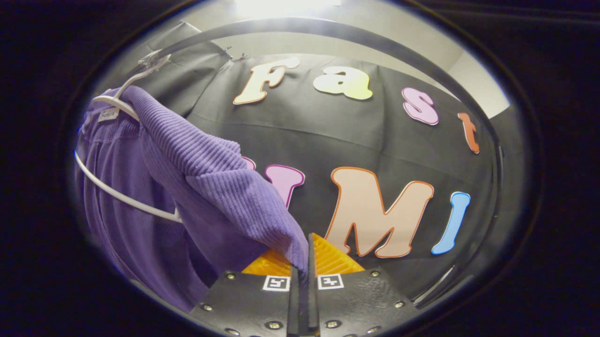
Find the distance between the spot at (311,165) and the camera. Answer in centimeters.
Around 42.4 cm
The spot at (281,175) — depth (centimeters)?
Around 43.3 cm
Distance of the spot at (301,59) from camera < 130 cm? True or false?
True
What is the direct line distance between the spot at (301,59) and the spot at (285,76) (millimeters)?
Around 233 mm
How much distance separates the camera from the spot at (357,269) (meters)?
Around 0.072 m
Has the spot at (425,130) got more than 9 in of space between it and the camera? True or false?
True
